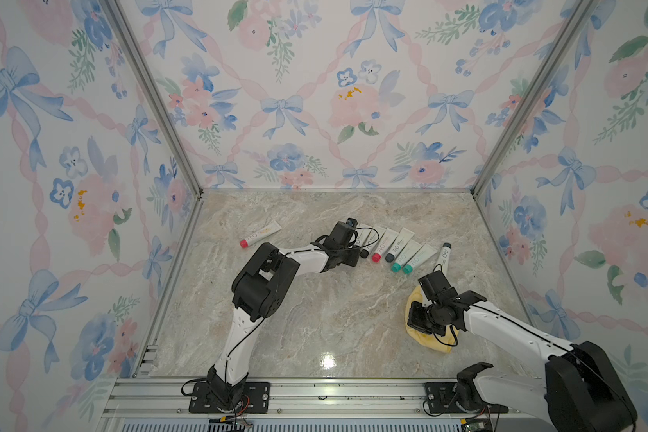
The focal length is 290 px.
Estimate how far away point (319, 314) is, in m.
0.90
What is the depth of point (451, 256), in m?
1.01
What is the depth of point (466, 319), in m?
0.61
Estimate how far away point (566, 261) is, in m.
0.81
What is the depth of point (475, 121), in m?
1.02
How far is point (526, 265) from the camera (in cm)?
98.0
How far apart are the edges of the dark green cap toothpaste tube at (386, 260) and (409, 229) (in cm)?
17.1
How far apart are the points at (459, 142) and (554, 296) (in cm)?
58.6
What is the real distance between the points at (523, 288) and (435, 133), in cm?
61.4
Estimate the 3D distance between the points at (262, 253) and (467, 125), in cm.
87.0
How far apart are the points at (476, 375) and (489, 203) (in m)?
0.76
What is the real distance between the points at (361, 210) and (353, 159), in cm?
20.3
